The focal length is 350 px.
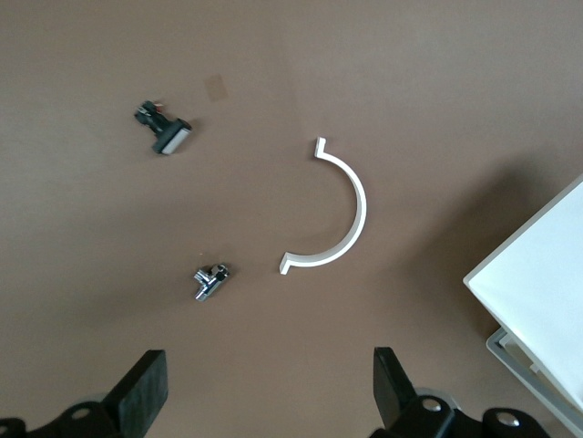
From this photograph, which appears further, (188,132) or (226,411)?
(226,411)

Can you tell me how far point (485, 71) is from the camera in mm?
471

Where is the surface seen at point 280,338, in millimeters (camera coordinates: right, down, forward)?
(-22, 176, 541)

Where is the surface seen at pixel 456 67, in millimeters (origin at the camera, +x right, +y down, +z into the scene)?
(217, -206, 467)

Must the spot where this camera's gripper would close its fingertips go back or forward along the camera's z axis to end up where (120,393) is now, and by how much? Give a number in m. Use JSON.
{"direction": "back", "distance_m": 0.048}

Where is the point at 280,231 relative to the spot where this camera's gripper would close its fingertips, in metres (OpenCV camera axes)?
(-0.010, -0.050, 0.335)

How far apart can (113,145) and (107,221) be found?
101 mm

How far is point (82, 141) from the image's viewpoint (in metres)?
0.446

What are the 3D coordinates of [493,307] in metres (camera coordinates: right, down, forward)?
(0.213, 0.091, 0.376)

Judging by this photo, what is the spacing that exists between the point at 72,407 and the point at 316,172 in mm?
410

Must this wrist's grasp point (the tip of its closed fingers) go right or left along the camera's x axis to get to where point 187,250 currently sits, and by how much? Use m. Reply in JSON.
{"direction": "left", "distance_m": 0.140}

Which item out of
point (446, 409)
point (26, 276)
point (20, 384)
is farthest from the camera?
point (20, 384)

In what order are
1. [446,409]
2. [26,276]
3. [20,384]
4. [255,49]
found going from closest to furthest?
[446,409] → [255,49] → [26,276] → [20,384]

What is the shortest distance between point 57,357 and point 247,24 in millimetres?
534

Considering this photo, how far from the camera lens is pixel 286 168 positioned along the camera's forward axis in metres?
0.479

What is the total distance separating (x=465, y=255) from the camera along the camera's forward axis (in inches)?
21.13

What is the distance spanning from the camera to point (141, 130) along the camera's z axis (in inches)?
17.71

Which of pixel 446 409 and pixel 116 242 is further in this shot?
pixel 116 242

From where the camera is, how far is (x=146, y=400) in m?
0.130

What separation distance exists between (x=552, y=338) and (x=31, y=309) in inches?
26.33

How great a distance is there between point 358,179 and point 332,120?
8.7cm

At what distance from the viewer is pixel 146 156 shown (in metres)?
0.458

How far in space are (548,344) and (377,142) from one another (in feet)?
1.026

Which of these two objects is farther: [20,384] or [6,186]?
[20,384]

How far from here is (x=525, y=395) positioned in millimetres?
611

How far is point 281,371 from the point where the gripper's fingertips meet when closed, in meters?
0.427

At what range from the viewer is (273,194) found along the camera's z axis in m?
0.486
